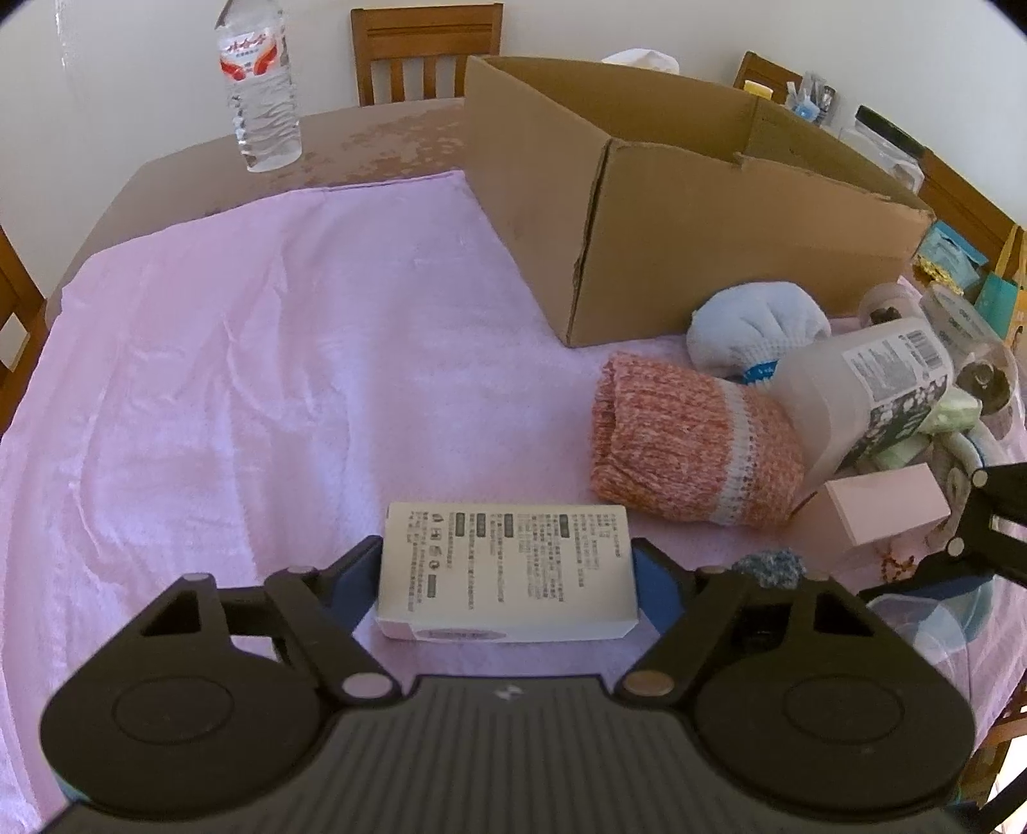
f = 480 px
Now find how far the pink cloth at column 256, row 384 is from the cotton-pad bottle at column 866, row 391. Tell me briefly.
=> About 9.5 inches, straight-line.
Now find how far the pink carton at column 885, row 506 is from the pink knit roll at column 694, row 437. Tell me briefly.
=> About 3.3 inches, straight-line.
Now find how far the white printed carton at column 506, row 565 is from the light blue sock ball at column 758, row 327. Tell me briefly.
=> About 6.3 inches, straight-line.
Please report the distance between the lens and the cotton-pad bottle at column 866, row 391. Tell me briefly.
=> 5.2 inches.
